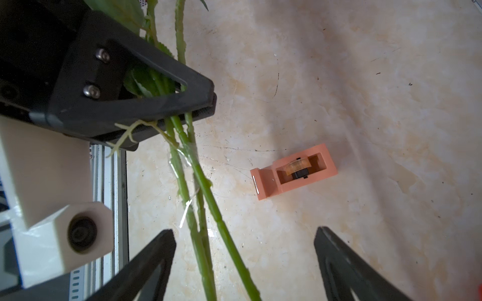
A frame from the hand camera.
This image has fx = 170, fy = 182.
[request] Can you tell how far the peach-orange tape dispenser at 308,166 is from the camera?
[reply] 24.0 cm
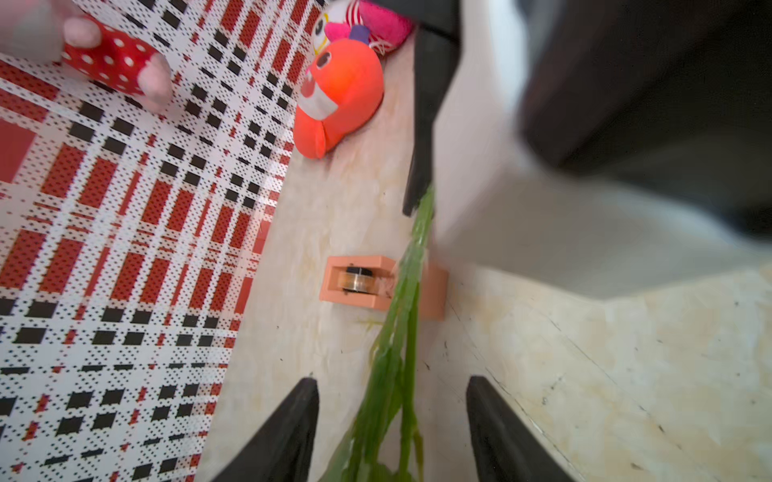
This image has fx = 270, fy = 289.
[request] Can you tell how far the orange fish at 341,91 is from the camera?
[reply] 33.2 cm
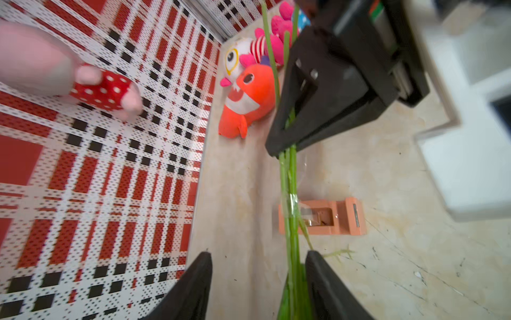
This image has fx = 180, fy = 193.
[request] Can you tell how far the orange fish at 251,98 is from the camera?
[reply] 35.1 cm
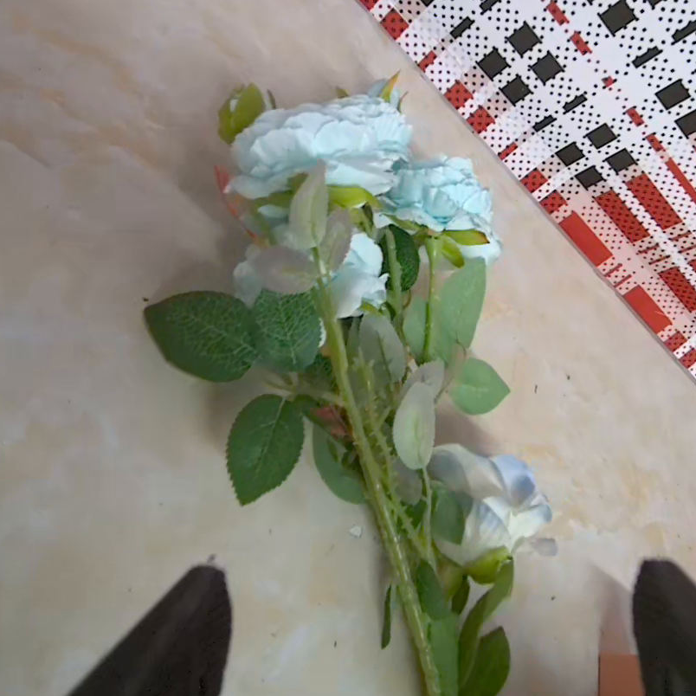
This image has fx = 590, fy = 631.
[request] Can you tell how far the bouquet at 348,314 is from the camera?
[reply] 25.8 cm
